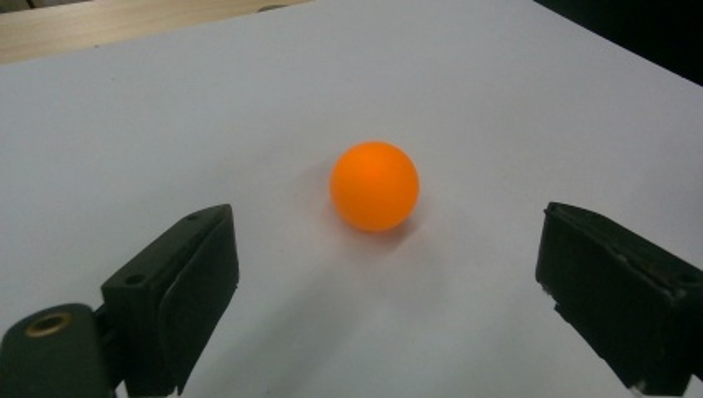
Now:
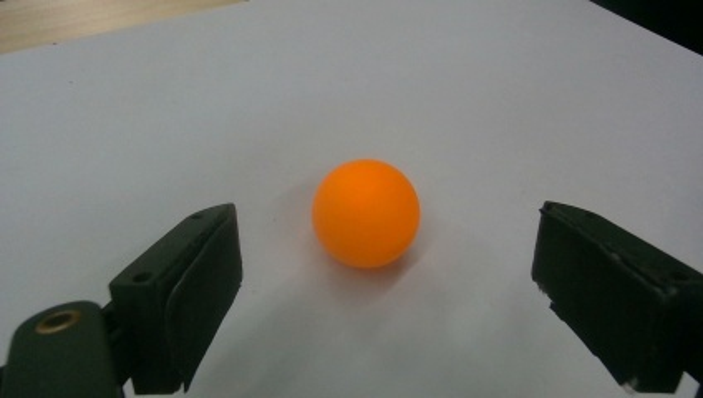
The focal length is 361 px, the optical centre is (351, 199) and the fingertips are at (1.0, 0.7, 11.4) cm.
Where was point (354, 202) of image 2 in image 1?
[366, 175]
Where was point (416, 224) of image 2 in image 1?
[416, 196]
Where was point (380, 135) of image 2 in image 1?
[383, 128]
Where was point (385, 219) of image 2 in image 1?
[391, 188]
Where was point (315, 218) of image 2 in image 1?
[333, 190]
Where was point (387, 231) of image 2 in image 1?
[393, 198]
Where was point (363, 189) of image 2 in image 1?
[374, 165]
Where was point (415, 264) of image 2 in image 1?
[415, 232]
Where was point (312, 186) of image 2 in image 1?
[328, 165]
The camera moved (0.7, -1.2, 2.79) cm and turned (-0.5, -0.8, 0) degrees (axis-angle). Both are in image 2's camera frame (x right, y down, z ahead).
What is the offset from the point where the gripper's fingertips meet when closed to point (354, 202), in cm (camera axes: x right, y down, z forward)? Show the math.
Same point in image 1: (366, 175)
Lens distortion: small
With the camera's turn undone = (366, 175) rotated by (0.5, 0.8, 0) degrees = (371, 172)
Disparity in y = 172 - 202 = -30 px
Pixels from centre = 172 - 199 = -27 px
Depth = (focal length × move down - pixels from centre × move ahead) / disparity = (361 × (-1.2) - (-27) × 2.79) / (-30) = (-433.2 - (-75.33)) / (-30) = -357.87 / (-30) = 11.9 cm
Right of the camera = (x - centre x) × depth / focal length = (354 - 351) × 11.9 / 361 = 0.1 cm
Down from the camera = (y - centre y) × depth / focal length = (202 - 199) × 11.9 / 361 = 0.1 cm
From the fingertips = (right, down, depth) - fingertips = (0.1, 0.1, 11.9) - (1.0, 0.7, 11.4) = (-0.9, -0.6, 0.5) cm
Between the fingers? maybe
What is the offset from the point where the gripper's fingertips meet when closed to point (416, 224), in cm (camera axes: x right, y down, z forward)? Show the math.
Same point in image 1: (416, 196)
Lens distortion: small
With the camera's turn undone = (416, 196) rotated by (0.5, 0.8, 0) degrees = (421, 193)
Disparity in y = 193 - 224 = -31 px
Pixels from centre = 193 - 199 = -6 px
Depth = (focal length × move down - pixels from centre × move ahead) / disparity = (361 × (-1.2) - (-6) × 2.79) / (-31) = (-433.2 - (-16.74)) / (-31) = -416.46 / (-31) = 13.4 cm
Right of the camera = (x - centre x) × depth / focal length = (416 - 351) × 13.4 / 361 = 2.4 cm
Down from the camera = (y - centre y) × depth / focal length = (224 - 199) × 13.4 / 361 = 0.9 cm
From the fingertips = (right, down, depth) - fingertips = (2.4, 0.9, 13.4) - (1.0, 0.7, 11.4) = (1.4, 0.2, 2.0) cm
Between the fingers? no
